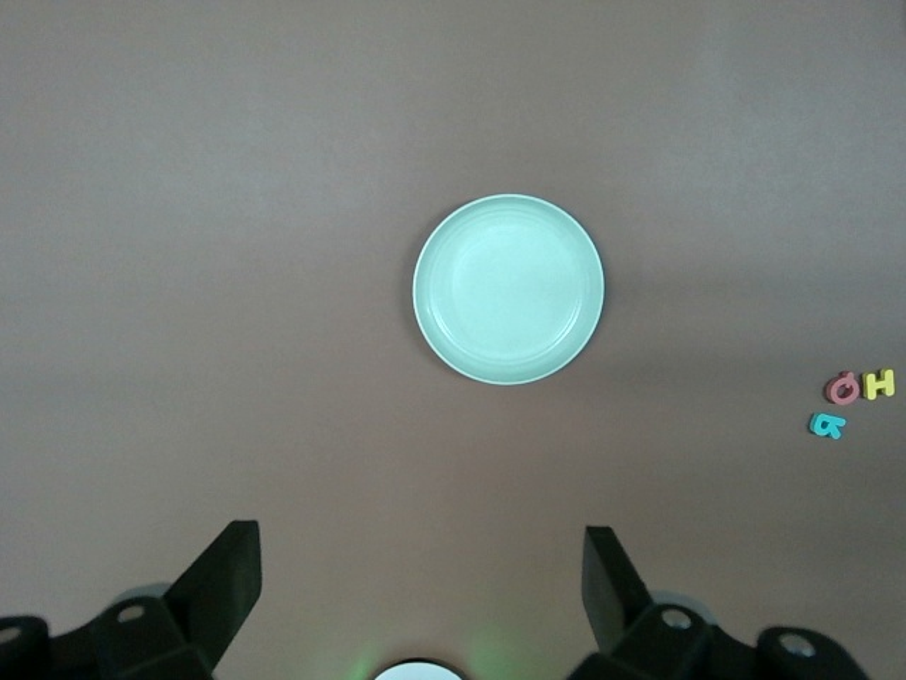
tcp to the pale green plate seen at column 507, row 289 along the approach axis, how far Approximately 437 millimeters.
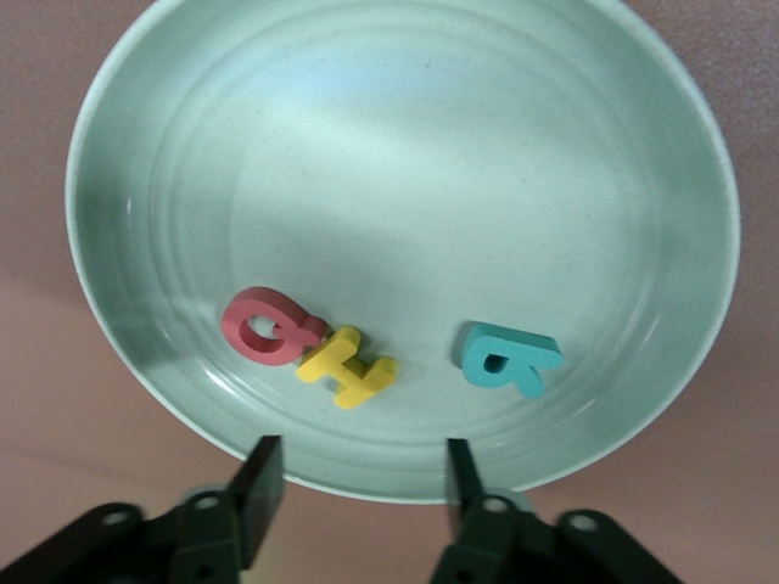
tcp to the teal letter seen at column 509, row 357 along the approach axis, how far Approximately 12 millimeters.
